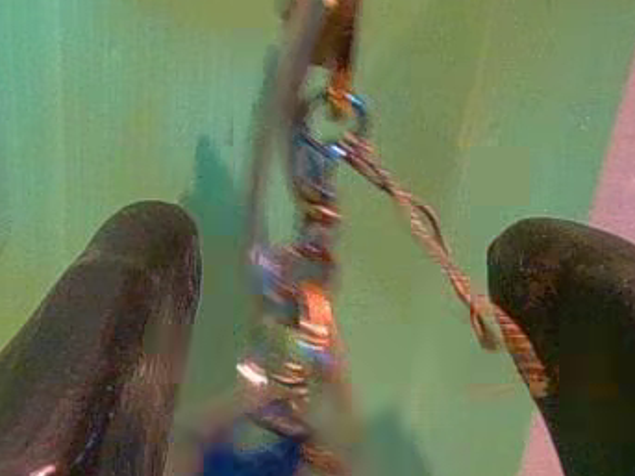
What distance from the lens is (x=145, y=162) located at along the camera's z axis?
17.2 cm

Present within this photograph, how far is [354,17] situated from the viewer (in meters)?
0.093

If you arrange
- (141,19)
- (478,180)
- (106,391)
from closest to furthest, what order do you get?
(106,391), (141,19), (478,180)

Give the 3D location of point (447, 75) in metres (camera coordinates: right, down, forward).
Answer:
(0.038, -0.048, 0.220)

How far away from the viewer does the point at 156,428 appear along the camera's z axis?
7.9 centimetres

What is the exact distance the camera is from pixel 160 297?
0.079 meters

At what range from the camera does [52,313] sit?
0.072 m

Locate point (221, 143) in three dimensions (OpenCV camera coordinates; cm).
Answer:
(-2.4, -2.3, 18.2)

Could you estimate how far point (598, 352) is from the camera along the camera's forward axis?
80mm

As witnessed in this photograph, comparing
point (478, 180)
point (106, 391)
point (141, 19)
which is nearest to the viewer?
point (106, 391)

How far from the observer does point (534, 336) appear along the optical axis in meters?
0.094

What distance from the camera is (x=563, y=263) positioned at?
8.9 centimetres

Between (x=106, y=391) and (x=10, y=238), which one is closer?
(x=106, y=391)

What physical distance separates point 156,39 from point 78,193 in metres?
0.038

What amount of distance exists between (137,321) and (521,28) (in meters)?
0.193

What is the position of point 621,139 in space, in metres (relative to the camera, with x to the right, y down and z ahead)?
(0.123, -0.040, 0.307)

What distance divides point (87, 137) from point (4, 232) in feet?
0.087

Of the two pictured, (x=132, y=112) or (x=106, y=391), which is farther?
(x=132, y=112)

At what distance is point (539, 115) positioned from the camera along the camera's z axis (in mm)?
257

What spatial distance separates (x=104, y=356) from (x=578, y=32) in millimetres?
227

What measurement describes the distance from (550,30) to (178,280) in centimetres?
19.3
